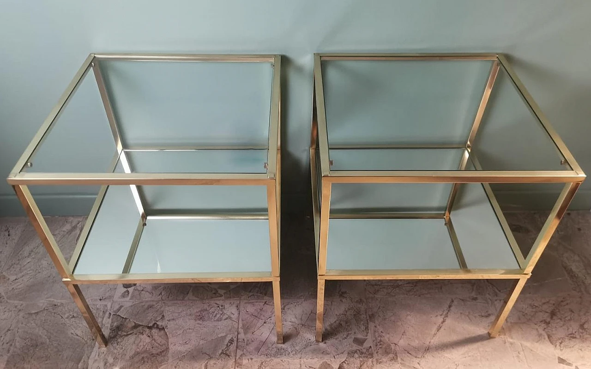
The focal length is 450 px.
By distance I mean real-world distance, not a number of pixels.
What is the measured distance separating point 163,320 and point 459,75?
1.07 meters

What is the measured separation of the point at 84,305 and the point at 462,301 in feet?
3.47

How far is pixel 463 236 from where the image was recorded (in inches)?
50.8

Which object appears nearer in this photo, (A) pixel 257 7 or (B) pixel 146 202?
(A) pixel 257 7

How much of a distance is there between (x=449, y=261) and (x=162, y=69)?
925 mm

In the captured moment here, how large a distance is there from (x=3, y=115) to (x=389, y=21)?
1.11 metres

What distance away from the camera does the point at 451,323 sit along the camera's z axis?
4.24 ft

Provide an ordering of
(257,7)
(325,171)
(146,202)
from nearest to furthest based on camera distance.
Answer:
(325,171)
(257,7)
(146,202)

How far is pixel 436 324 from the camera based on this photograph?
4.23ft

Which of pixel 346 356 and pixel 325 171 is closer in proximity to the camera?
pixel 325 171

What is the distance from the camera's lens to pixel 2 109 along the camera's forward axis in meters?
1.28

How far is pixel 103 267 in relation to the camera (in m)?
1.13

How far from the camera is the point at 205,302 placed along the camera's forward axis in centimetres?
134

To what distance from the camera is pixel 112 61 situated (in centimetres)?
117

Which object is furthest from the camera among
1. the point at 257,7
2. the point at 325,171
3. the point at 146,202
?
the point at 146,202

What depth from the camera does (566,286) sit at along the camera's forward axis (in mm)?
1384

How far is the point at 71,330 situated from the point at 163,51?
82 cm

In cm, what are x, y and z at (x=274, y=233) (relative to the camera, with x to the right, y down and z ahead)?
(-5, 11, 98)

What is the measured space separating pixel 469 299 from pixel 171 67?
1.08 metres

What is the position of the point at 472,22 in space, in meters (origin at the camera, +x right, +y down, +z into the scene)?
(0.44, -0.41, 1.13)

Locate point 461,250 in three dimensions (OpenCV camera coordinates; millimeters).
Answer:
(465, 184, 1259)

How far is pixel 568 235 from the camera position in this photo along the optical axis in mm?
1534

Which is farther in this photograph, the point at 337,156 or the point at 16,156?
the point at 16,156
